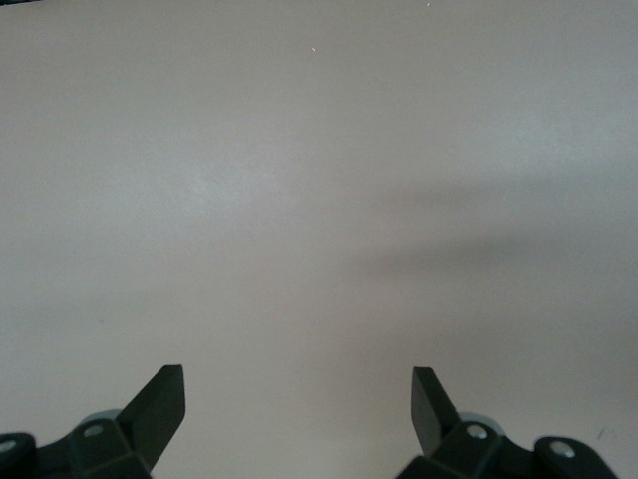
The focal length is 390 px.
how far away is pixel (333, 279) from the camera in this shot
54.7 centimetres

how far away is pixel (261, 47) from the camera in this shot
50.9 centimetres

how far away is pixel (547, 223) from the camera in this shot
51.4 centimetres

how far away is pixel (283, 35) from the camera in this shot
50.6 centimetres

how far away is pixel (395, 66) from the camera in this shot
50.1 centimetres

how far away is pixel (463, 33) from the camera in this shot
48.9 centimetres

